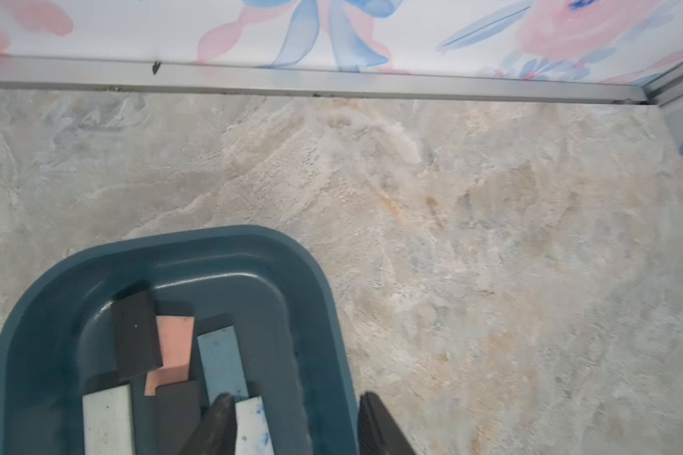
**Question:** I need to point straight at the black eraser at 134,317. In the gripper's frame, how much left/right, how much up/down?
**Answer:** left by 4.0 inches; down by 2.5 inches

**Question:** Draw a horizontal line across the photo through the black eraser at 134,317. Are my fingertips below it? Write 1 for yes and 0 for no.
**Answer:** 1

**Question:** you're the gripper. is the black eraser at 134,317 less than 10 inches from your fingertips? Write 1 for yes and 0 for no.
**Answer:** 1

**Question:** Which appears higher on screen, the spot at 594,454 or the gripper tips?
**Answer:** the gripper tips

